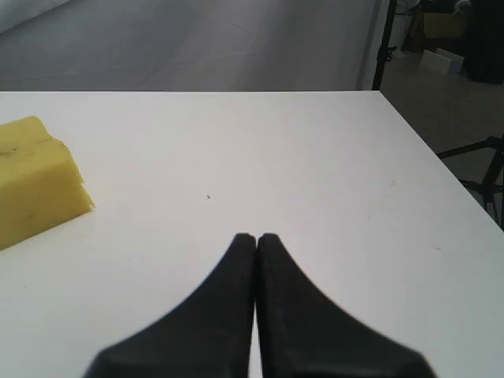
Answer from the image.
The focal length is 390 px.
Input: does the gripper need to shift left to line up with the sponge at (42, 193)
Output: Yes
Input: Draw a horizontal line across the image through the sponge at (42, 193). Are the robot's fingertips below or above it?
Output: Below
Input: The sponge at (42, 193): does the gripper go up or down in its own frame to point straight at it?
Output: Down
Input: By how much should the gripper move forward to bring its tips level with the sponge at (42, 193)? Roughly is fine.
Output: 24 cm
